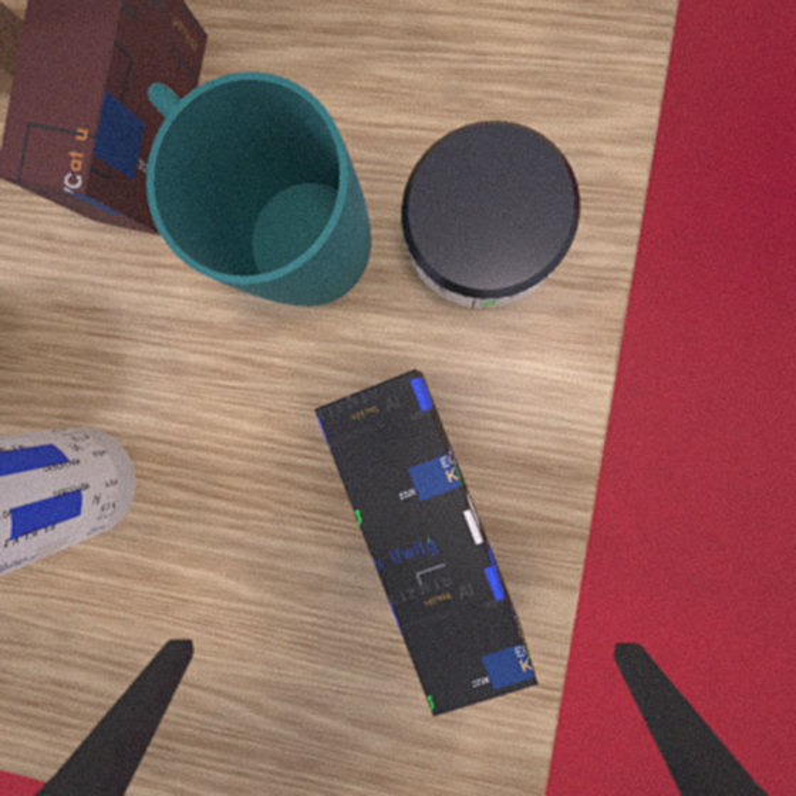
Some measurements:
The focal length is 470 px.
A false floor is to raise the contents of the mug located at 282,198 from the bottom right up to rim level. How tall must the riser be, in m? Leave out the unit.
0.08
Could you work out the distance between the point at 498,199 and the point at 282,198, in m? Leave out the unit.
0.12
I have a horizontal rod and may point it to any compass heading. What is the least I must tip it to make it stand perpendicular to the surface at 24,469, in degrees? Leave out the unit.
0
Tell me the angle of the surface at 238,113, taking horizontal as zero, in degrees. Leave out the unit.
89
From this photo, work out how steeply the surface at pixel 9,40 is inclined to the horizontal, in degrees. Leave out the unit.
90
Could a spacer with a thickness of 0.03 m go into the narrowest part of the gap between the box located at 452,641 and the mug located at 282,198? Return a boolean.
True
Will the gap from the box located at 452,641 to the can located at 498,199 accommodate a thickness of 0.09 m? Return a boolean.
False
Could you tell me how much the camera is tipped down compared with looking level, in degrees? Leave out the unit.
84
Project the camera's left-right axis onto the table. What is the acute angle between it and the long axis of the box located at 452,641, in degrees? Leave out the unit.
69
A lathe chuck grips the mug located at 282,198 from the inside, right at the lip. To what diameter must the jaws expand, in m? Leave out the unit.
0.08
